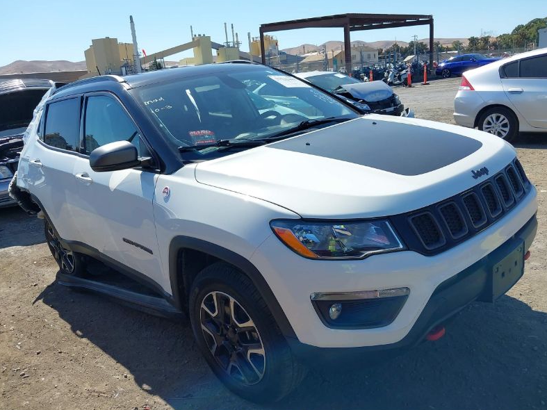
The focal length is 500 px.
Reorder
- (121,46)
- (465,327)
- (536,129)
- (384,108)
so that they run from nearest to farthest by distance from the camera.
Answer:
(465,327), (536,129), (384,108), (121,46)

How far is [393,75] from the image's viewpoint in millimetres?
27091

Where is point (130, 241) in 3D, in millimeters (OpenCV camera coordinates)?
(-958, 244, 3348)

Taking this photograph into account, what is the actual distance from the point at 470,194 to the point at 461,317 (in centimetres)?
130

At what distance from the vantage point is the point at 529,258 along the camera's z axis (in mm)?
4283

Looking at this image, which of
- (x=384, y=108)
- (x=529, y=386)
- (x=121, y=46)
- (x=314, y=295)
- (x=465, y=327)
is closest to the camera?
(x=314, y=295)

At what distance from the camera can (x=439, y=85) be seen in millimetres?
24122

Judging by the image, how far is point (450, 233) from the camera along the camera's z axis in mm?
2395

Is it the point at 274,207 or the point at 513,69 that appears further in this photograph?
the point at 513,69

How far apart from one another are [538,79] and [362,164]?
22.2ft

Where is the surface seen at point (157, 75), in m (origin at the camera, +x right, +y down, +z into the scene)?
(-0.86, -0.96, 3.72)

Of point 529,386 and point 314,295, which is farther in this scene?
point 529,386

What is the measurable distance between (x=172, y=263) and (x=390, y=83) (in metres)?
26.4

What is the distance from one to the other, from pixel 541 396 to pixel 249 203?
1866 millimetres

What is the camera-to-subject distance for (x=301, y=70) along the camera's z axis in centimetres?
3623

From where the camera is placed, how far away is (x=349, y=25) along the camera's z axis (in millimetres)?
30586

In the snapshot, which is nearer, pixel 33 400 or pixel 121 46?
pixel 33 400

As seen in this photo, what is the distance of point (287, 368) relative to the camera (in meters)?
2.52

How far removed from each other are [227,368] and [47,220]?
107 inches

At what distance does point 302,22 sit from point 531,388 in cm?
2853

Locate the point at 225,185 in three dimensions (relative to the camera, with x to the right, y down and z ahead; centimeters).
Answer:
(-25, -10, 264)

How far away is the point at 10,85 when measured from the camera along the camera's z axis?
8.17 meters

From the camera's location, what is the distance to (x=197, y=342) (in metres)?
3.07
